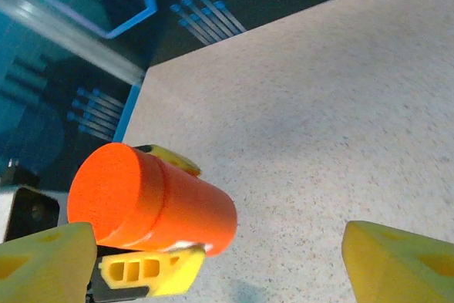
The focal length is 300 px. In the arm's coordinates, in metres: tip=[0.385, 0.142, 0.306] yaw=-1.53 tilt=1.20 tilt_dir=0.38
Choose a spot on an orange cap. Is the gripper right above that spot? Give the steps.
Orange cap: pixel (117, 189)
Going straight down, the gripper lands at: (430, 300)
Gap right in the picture ≈ -0.061 m
Gap up in the picture ≈ 0.032 m
Picture right, in the arm's axes = (cos(yaw), sin(yaw)) = (cos(-1.53), sin(-1.53)) = (0.041, -0.999)
Picture up, in the arm's axes = (-sin(yaw), cos(yaw)) = (0.999, 0.041)
Move = gap right · picture right + gap up · picture up = -0.061 · (0.041, -0.999) + 0.032 · (0.999, 0.041) = (0.029, 0.062) m
Goal = tip + move = (0.385, 0.142) + (0.029, 0.062) = (0.414, 0.204) m
Distance to move = √(0.029² + 0.062²) = 0.068 m
Lined up (within 0.02 m)? 0.068 ≥ 0.02, so no
